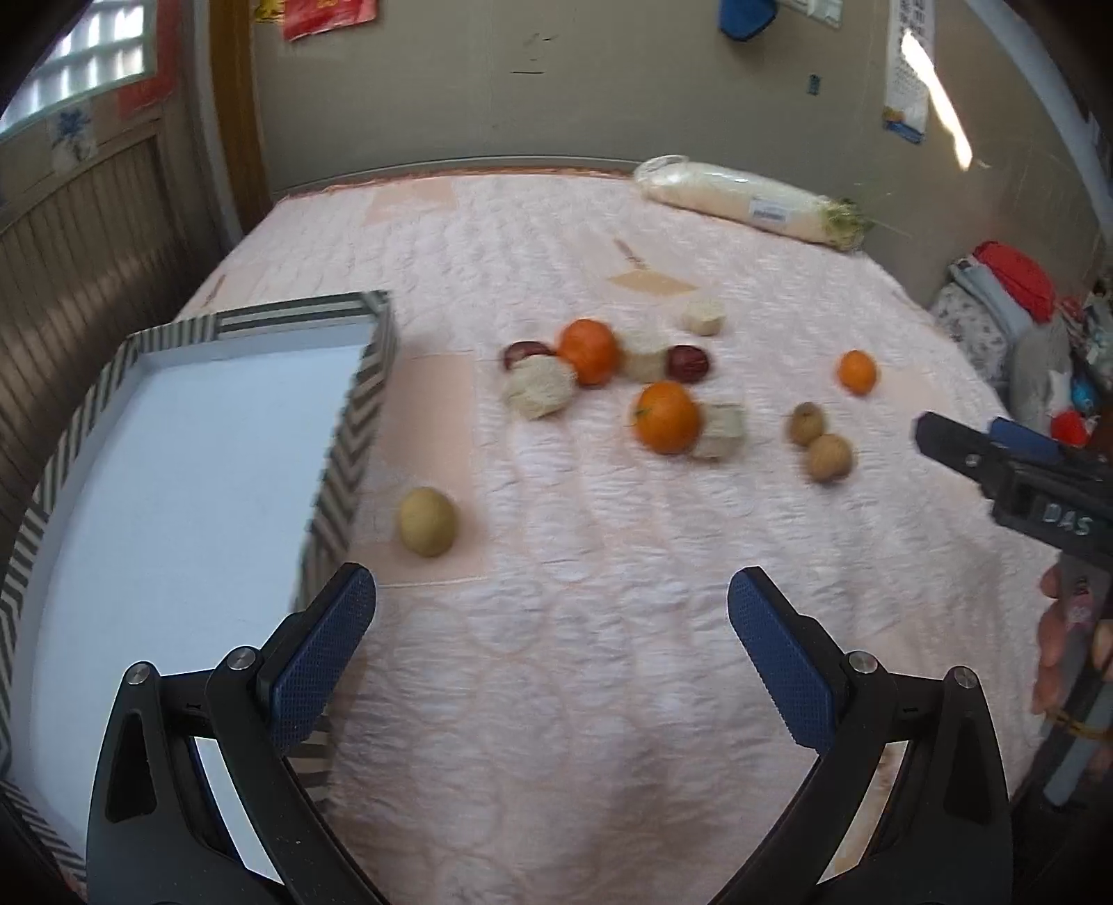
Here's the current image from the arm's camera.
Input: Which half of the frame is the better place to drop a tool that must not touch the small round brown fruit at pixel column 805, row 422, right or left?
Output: Left.
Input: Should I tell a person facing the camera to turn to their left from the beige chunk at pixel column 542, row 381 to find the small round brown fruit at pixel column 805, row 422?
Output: Yes.
